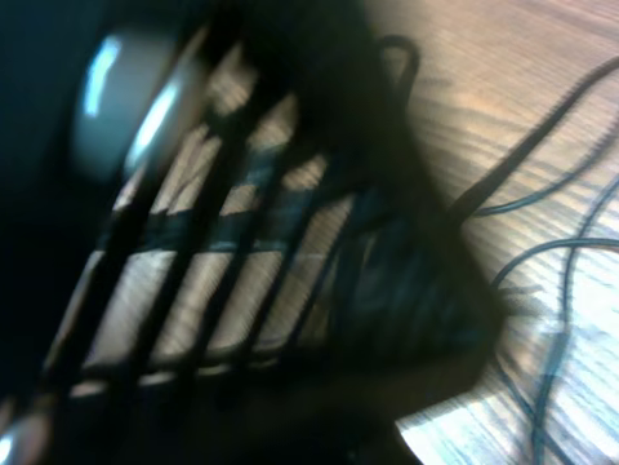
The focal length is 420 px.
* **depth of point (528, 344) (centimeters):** 25
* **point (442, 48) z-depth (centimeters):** 35
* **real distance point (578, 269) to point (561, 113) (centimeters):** 11
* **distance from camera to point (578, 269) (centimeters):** 25
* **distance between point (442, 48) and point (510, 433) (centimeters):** 30
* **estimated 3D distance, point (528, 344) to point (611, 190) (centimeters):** 11
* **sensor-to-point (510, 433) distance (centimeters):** 24
